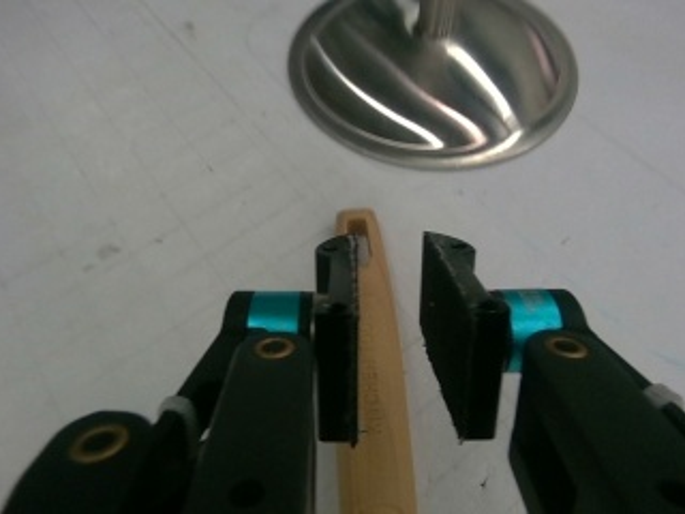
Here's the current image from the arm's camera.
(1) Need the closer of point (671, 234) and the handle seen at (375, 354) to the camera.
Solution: handle seen at (375, 354)
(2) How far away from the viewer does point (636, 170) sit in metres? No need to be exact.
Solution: 0.21
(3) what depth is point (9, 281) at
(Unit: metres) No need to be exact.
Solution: 0.18
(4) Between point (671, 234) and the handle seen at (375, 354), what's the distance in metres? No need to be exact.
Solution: 0.14
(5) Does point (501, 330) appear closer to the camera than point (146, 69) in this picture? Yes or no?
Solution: yes
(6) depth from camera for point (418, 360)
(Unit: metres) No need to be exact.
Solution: 0.17
